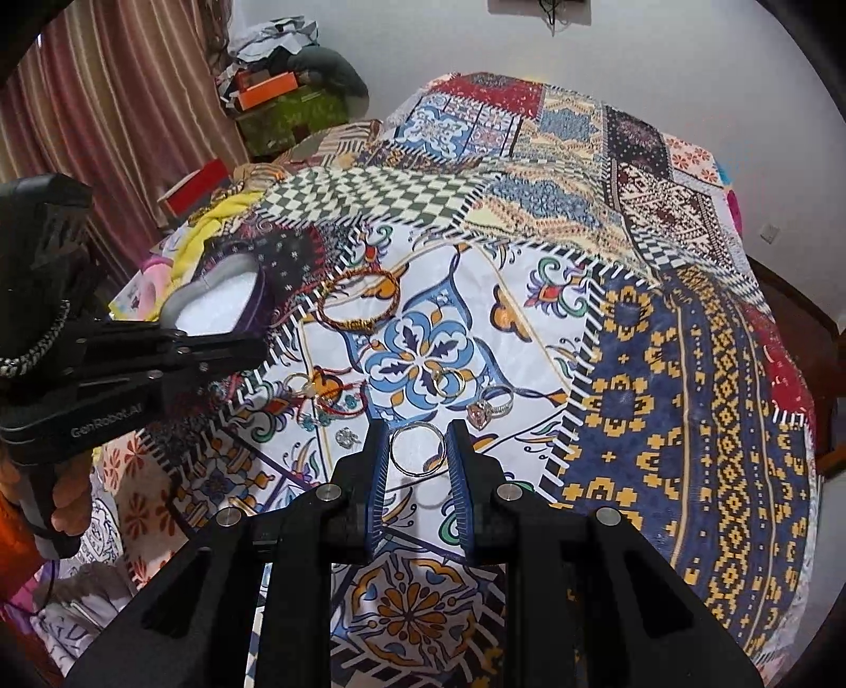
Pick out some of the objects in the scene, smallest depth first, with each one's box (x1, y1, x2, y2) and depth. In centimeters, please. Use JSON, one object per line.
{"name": "silver ring", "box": [480, 385, 514, 418], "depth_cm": 19.1}
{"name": "gold beaded bracelet", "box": [317, 267, 400, 334], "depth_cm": 22.9}
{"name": "yellow cloth", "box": [145, 191, 263, 321], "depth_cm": 45.4}
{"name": "red box", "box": [158, 158, 229, 218], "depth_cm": 88.7}
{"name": "orange box", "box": [238, 73, 298, 111], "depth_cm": 104.3}

